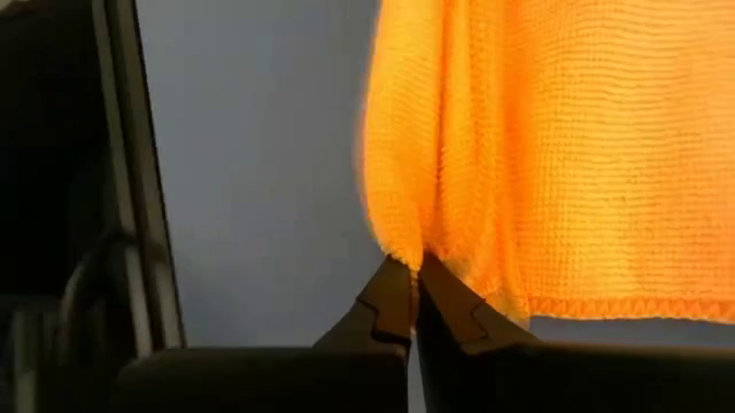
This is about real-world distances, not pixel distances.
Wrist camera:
Distance from point (609, 313) to point (146, 38)? Roughly is fine. Don't use digits. Answer: one hundred ninety-one millimetres
Distance from point (431, 107) to point (271, 118)? Roughly is fine. Don't use digits. Answer: fifty-six millimetres
Distance from point (202, 143) to point (698, 69)? Roughly is fine. Don't use digits. Answer: one hundred sixty millimetres
